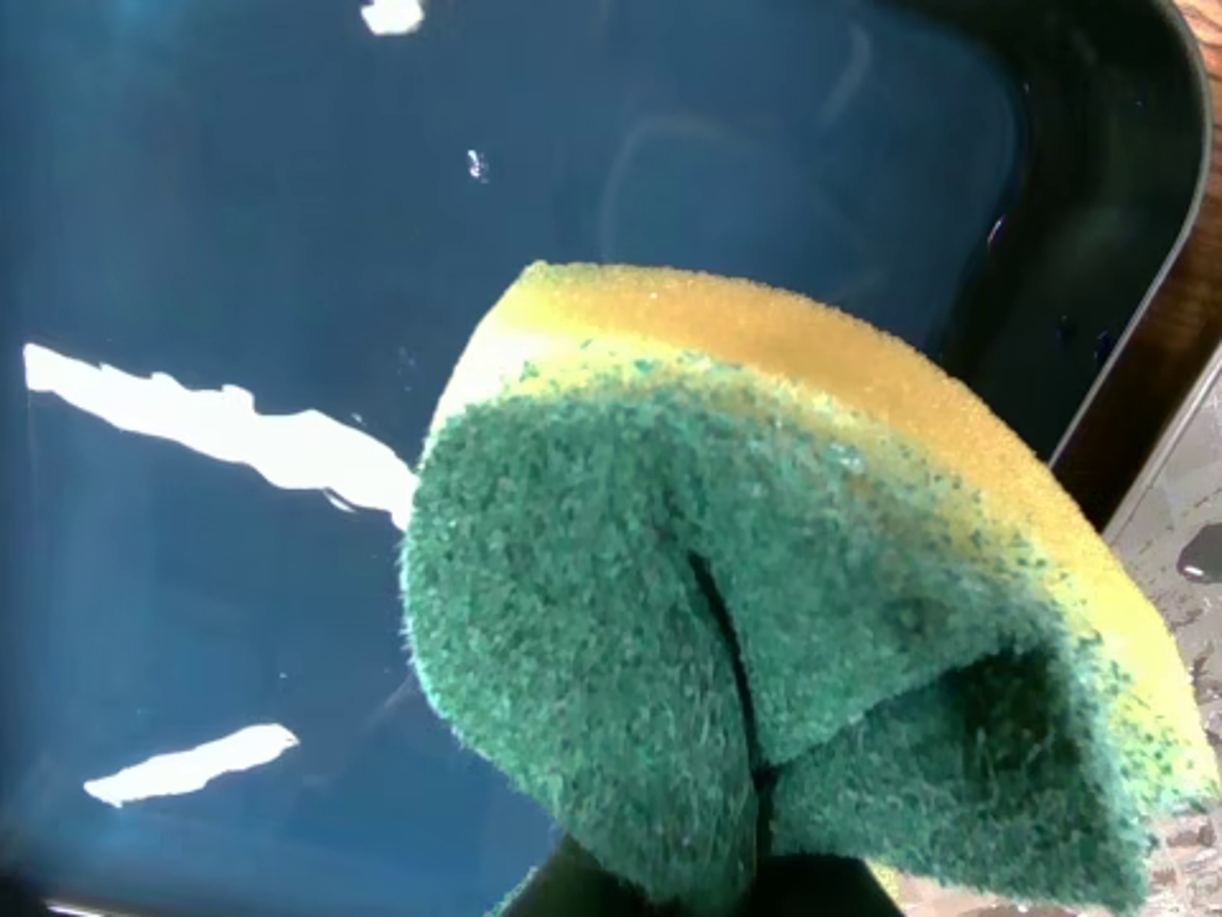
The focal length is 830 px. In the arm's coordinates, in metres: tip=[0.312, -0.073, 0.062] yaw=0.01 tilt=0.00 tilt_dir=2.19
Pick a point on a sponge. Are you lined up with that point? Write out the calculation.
Sponge: at (787, 632)
Where the gripper would land: (708, 478)
Error right in the image ~ 0.006 m
Error up in the image ~ 0.033 m (measured in the arm's xy plane; from this camera angle, the point appears below the landing spot)
Image right, in the arm's axes = (cos(yaw), sin(yaw)) = (cos(0.01), sin(0.01)) = (1.000, 0.010)
Image up, in the arm's axes = (-sin(yaw), cos(yaw)) = (-0.010, 1.000)
Move = error right * image right + error up * image up = 0.006 * (1.000, 0.010) + 0.033 * (-0.010, 1.000) = (0.006, 0.033) m
Goal = tip + move = (0.312, -0.073) + (0.006, 0.033) = (0.318, -0.040) m
Distance to move = sqrt(0.006**2 + 0.033**2) = 0.034 m
Lined up (within 0.02 m)? 0.034 >= 0.02, so no
